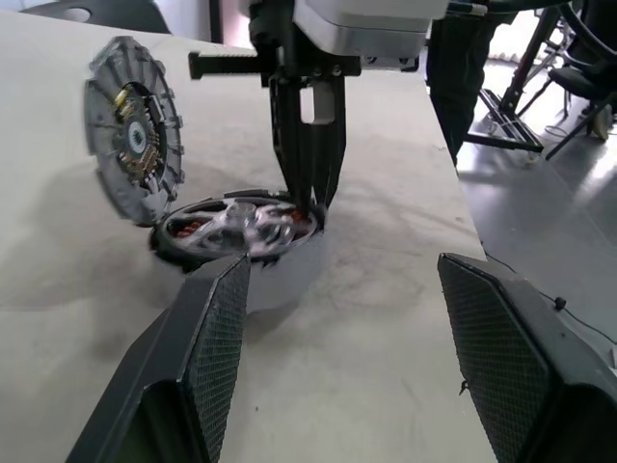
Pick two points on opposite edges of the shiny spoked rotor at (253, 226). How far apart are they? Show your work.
True size ≈ 8.1 cm
Endpoints: (161, 224), (317, 229)
Size in pixels = √((317 − 161)² + (229 − 224)²) = 156 px
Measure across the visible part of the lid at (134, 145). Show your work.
True size ≈ 8.4 cm
Endpoints: (130, 38), (137, 224)
Size in pixels = √((137 − 130)² + (224 − 38)²) = 186 px
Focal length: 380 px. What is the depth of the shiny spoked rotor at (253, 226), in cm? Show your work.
Depth = focal length × true size / size in pixels = 380 × 8.1 / 156 = 19.7 cm
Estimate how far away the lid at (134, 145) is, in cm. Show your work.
Depth = focal length × true size / size in pixels = 380 × 8.4 / 186 = 17.2 cm
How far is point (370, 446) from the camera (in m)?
0.161
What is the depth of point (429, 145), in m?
0.414
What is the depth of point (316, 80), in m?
0.185
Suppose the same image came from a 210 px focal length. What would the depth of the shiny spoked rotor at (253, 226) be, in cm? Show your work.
Depth = focal length × true size / size in pixels = 210 × 8.1 / 156 = 10.9 cm
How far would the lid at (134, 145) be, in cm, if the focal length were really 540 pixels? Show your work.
Depth = focal length × true size / size in pixels = 540 × 8.4 / 186 = 24.4 cm
